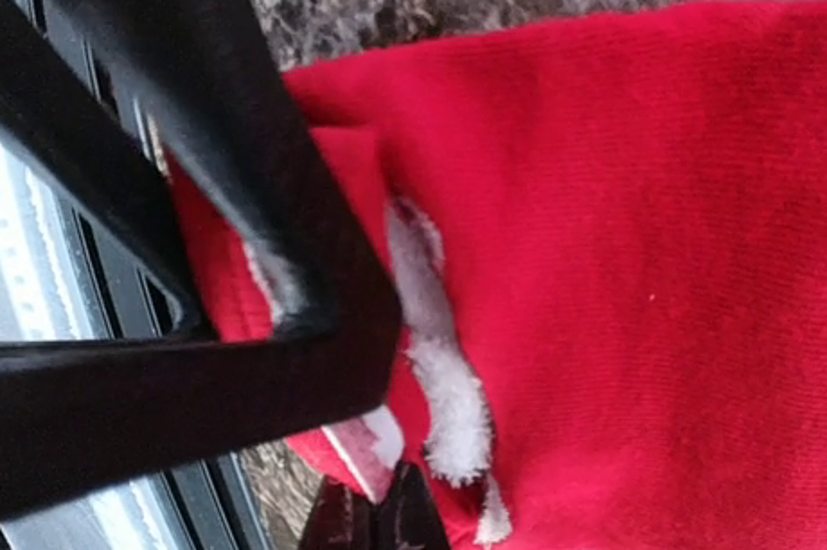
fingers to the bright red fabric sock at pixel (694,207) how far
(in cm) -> 5.4 cm
